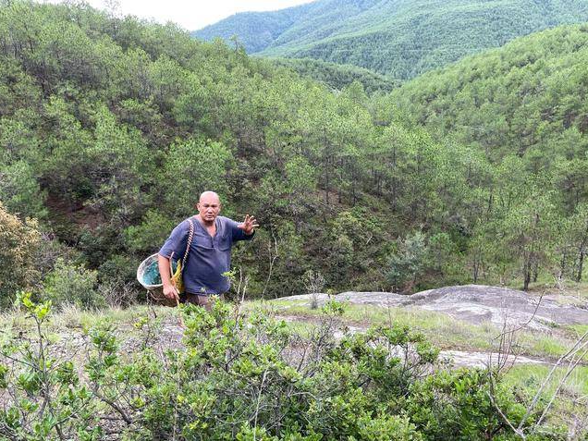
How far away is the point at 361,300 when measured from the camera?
12662mm

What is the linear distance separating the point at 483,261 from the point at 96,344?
2961 centimetres

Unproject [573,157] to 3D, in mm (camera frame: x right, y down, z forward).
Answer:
(28975, -6511, 38286)

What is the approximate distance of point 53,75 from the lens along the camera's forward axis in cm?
3295

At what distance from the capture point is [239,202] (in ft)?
97.6

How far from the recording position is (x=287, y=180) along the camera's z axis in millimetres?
29515

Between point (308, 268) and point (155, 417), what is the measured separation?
25.8 metres

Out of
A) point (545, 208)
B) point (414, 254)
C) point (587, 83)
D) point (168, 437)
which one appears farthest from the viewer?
point (587, 83)

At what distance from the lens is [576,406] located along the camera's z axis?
2.65 metres

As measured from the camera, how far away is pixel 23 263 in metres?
14.5

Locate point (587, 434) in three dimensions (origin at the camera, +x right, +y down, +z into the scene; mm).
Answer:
(1520, 1110, 1914)

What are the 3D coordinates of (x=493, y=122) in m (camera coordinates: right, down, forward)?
(28.17, -13.85, 52.22)

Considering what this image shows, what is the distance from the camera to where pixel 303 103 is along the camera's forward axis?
38784 mm

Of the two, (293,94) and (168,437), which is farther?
(293,94)

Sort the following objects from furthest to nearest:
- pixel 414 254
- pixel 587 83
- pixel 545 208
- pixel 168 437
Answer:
pixel 587 83, pixel 414 254, pixel 545 208, pixel 168 437

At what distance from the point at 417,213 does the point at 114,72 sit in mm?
30415

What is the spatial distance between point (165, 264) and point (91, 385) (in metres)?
1.43

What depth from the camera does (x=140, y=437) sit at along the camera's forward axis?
183 centimetres

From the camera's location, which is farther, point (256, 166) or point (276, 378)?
point (256, 166)

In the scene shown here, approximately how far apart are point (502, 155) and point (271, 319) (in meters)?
55.4

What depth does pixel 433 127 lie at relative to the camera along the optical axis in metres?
56.3

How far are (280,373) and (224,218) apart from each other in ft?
7.93

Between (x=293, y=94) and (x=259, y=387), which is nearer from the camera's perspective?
(x=259, y=387)
